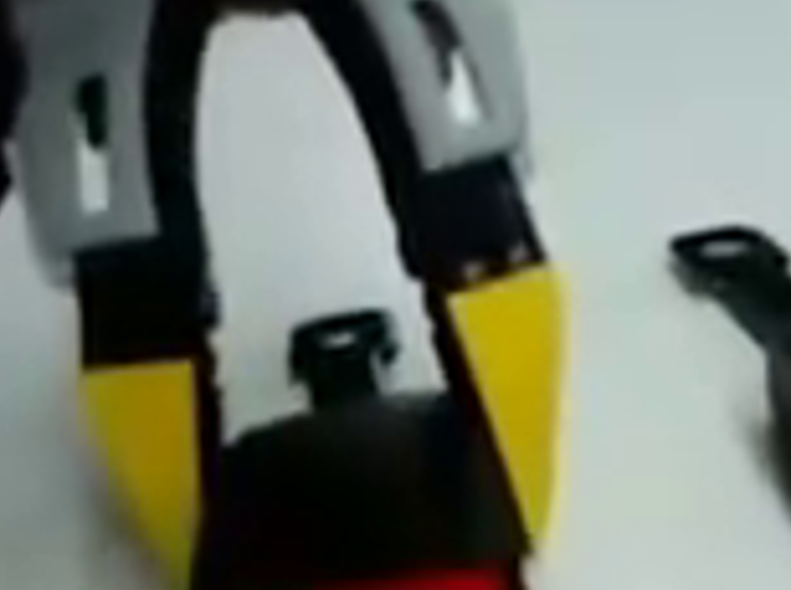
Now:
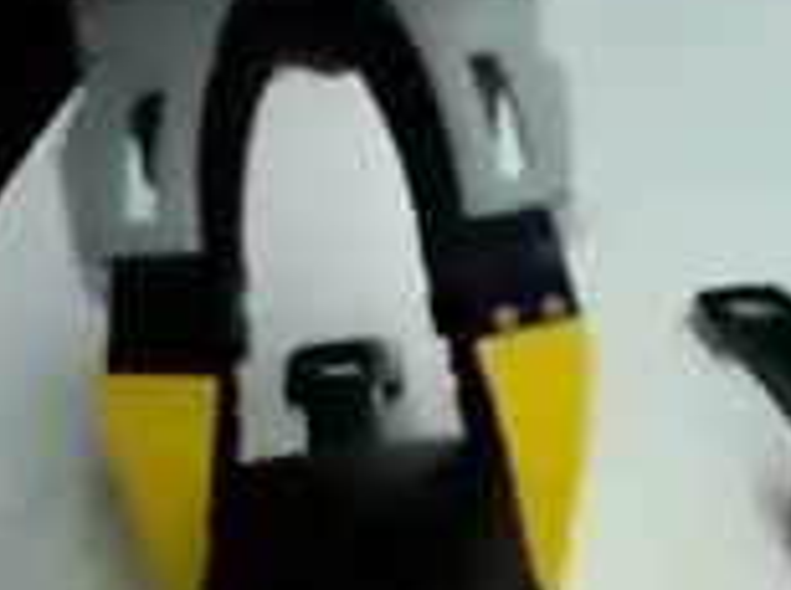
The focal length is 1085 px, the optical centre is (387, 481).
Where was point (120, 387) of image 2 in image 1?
[101, 381]
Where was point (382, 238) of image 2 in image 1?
[360, 208]
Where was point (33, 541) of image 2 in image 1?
[44, 524]
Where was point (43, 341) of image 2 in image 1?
[48, 340]
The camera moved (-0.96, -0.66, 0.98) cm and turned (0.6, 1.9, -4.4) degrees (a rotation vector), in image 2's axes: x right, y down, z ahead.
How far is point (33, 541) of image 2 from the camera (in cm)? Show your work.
In image 1: (44, 524)
Lens distortion: too large to triangulate
Depth ≈ 22.1 cm
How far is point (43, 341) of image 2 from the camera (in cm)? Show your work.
In image 1: (48, 340)
Lens distortion: too large to triangulate
Depth ≈ 30.6 cm
